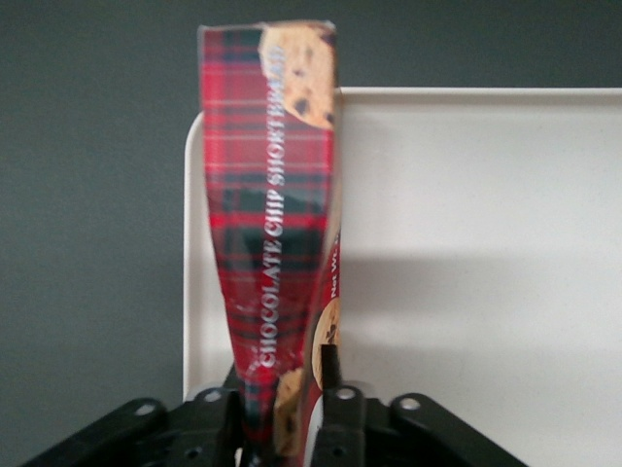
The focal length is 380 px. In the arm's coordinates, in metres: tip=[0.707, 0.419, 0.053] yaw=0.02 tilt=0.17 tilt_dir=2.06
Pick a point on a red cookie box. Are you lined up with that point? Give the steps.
Red cookie box: pixel (273, 215)
Going straight down, the gripper lands at: (285, 359)
Gap right in the image ≈ 0.010 m, ignoring height (the point only appears left of the landing spot because of the viewpoint)
Gap up in the image ≈ 0.059 m
Image right, in the arm's axes = (cos(yaw), sin(yaw)) = (cos(0.02), sin(0.02)) = (1.000, 0.020)
Image up, in the arm's axes = (-sin(yaw), cos(yaw)) = (-0.020, 1.000)
Move = gap right × image right + gap up × image up = 0.010 × (1.000, 0.020) + 0.059 × (-0.020, 1.000) = (0.009, 0.059) m
Target = tip + move = (0.707, 0.419) + (0.009, 0.059) = (0.716, 0.478) m
Length of the move = √(0.009² + 0.059²) = 0.060 m
Lined up (within 0.02 m)? 0.060 ≥ 0.02, so no
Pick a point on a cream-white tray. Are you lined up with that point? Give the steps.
Cream-white tray: pixel (466, 244)
Going straight down, the gripper lands at: (285, 359)
Gap right in the image ≈ 0.085 m
Gap up in the image ≈ 0.048 m
Image right, in the arm's axes = (cos(yaw), sin(yaw)) = (cos(0.02), sin(0.02)) = (1.000, 0.020)
Image up, in the arm's axes = (-sin(yaw), cos(yaw)) = (-0.020, 1.000)
Move = gap right × image right + gap up × image up = 0.085 × (1.000, 0.020) + 0.048 × (-0.020, 1.000) = (0.084, 0.050) m
Target = tip + move = (0.707, 0.419) + (0.084, 0.050) = (0.791, 0.469) m
Length of the move = √(0.084² + 0.050²) = 0.098 m
Lined up (within 0.02 m)? 0.098 ≥ 0.02, so no
